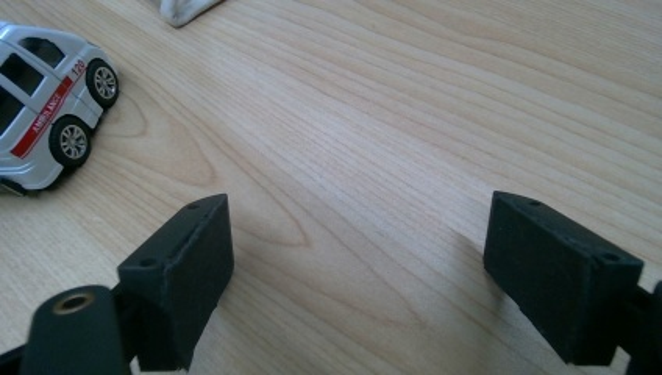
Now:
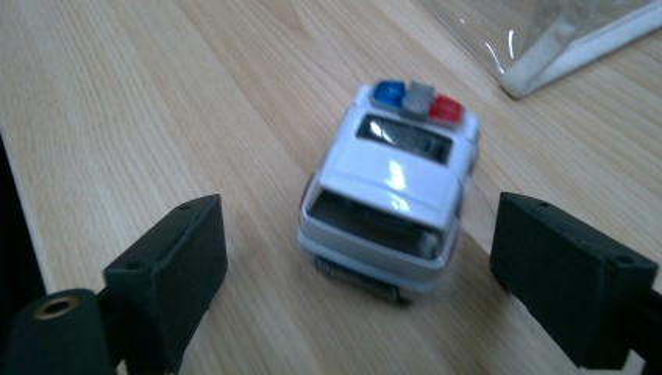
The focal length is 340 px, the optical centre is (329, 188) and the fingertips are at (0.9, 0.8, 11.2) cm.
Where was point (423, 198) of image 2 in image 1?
out of view
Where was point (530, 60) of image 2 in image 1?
out of view
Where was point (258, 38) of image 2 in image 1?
out of view
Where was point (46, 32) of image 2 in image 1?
out of view
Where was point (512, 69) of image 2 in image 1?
[161, 2]
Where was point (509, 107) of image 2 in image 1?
[171, 33]
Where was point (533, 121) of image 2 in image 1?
[190, 40]
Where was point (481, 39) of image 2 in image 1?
out of view
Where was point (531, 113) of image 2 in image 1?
[190, 34]
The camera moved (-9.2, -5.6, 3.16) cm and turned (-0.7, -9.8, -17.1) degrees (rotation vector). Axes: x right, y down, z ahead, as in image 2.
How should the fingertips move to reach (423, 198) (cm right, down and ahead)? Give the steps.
Match in image 1: out of view, so can't triangulate
Estimated depth ≈ 7.2 cm
Right of the camera = (x - centre x) × depth / focal length = (423 - 329) × 7.2 / 340 = 2.0 cm
Down from the camera = (y - centre y) × depth / focal length = (198 - 188) × 7.2 / 340 = 0.2 cm
From the fingertips = (right, down, depth) - fingertips = (2.0, 0.2, 7.2) - (0.9, 0.8, 11.2) = (1.1, -0.6, -4.0) cm
If I closed now, would that point be between the fingertips? maybe
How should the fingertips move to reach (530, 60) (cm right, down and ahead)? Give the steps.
Match in image 1: out of view, so can't triangulate
Estimated depth ≈ 12.5 cm
Right of the camera = (x - centre x) × depth / focal length = (530 - 329) × 12.5 / 340 = 7.4 cm
Down from the camera = (y - centre y) × depth / focal length = (60 - 188) × 12.5 / 340 = -4.7 cm
From the fingertips = (right, down, depth) - fingertips = (7.4, -4.7, 12.5) - (0.9, 0.8, 11.2) = (6.5, -5.5, 1.3) cm
If I closed now, would that point be between the fingertips? no
